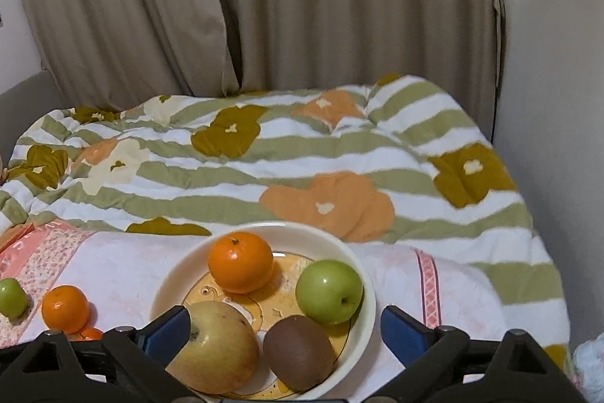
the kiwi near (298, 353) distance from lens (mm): 223
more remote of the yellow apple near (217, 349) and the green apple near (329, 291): green apple
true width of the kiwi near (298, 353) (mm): 49
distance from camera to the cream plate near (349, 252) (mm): 300
